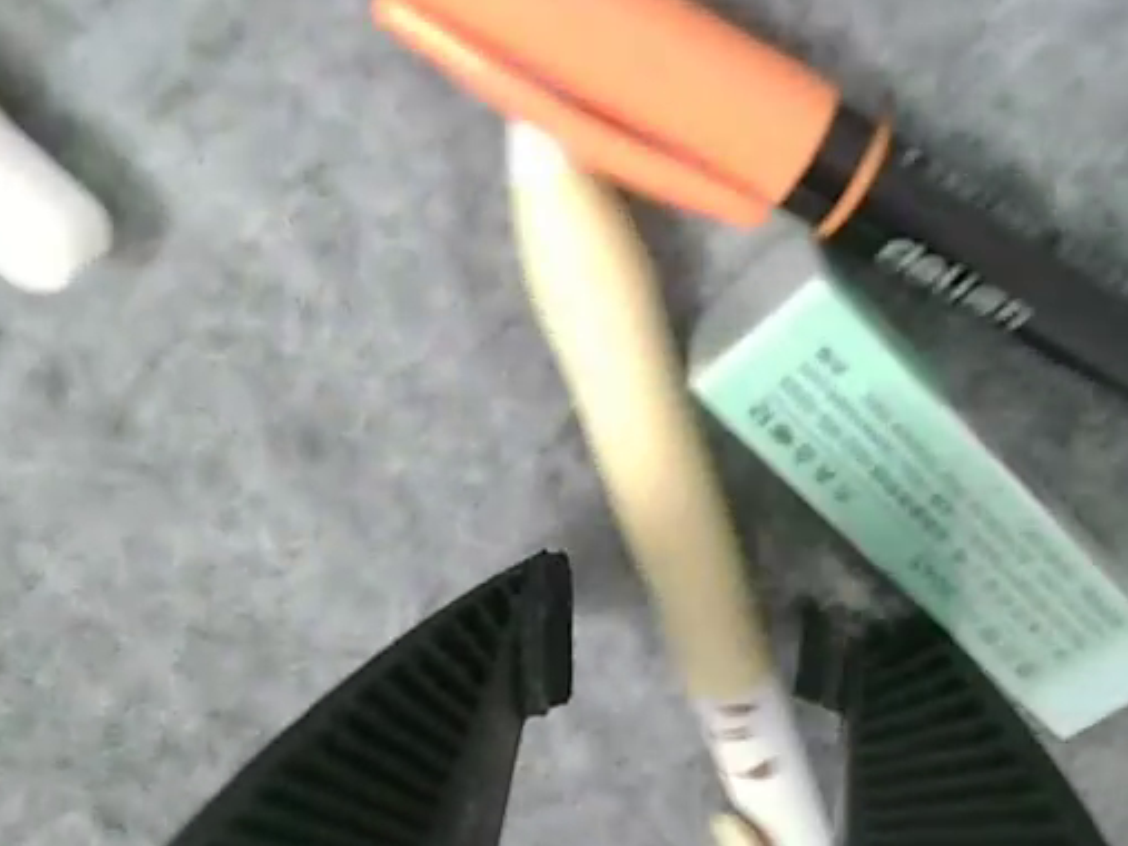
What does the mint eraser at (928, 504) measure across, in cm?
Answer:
It measures about 1.7 centimeters.
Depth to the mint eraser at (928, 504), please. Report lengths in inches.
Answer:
4.0 inches or so.
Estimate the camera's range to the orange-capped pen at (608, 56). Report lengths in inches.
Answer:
Roughly 3.4 inches from the viewpoint.
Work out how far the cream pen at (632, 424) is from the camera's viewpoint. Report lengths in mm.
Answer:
Estimated at 104 millimeters.
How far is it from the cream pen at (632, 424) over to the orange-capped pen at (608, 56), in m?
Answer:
It's about 0.036 meters.
